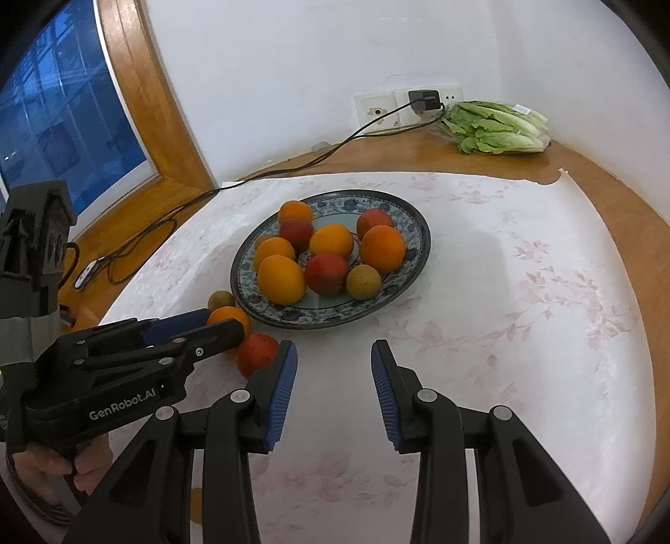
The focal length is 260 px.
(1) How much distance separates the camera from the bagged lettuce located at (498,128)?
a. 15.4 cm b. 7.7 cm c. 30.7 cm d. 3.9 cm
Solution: c
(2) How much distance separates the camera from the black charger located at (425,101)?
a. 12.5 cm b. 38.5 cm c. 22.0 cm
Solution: b
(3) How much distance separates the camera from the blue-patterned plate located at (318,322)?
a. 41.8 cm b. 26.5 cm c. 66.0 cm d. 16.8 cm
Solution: d
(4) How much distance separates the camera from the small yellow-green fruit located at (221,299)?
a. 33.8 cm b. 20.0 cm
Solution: b
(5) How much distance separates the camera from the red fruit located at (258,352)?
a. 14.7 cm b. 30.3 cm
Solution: a
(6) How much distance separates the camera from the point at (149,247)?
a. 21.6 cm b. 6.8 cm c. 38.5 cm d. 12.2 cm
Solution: c
